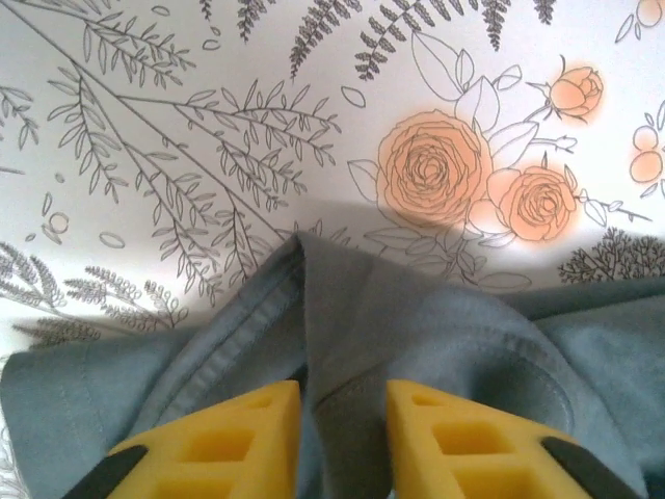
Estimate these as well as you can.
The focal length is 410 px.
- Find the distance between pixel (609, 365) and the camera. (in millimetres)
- Pixel (609, 365) appears at a camera distance of 122 millimetres.
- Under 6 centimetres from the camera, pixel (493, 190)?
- No.
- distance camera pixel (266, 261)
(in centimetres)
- Measured from the camera, pixel (266, 261) is 13.4 centimetres away.
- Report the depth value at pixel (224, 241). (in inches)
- The camera sees pixel (224, 241) at a depth of 5.2 inches.
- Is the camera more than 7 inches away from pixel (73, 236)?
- No.
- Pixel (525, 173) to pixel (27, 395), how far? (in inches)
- In the real scene, pixel (525, 173) and pixel (27, 395) are separated by 6.7 inches, point to point.
